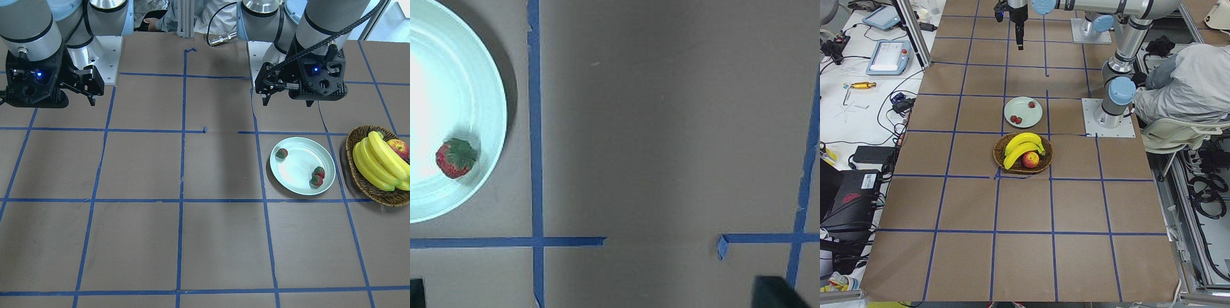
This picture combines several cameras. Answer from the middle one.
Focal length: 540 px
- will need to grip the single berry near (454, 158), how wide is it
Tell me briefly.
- Side to side, the width of the single berry near (454, 158) is about 1.2 in.
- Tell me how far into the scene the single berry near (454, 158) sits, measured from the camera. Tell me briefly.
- Along the camera's viewing axis, the single berry near (454, 158) is 17.3 in out.
